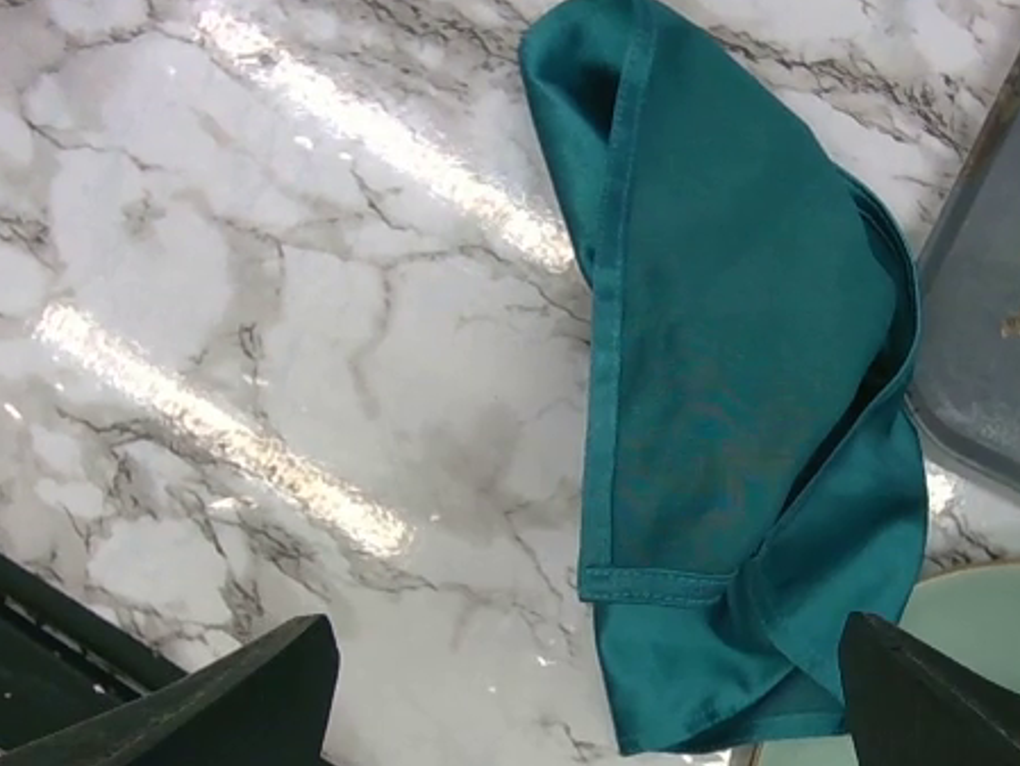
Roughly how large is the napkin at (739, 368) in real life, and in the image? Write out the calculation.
Actual span: about 23.4 cm
Edge pixels: (703, 32), (780, 737)
Apparent span = sqrt((780 - 703)^2 + (737 - 32)^2) = 709 px
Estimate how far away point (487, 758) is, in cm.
34.5
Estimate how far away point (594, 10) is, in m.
0.289
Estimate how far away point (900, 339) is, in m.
0.297
